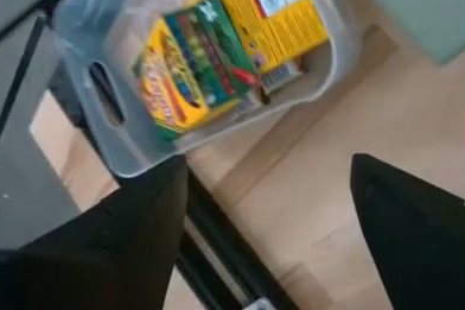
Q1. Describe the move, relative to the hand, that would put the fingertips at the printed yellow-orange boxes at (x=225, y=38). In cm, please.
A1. Left: 1.8 cm, up: 0.6 cm, forward: 16.1 cm.

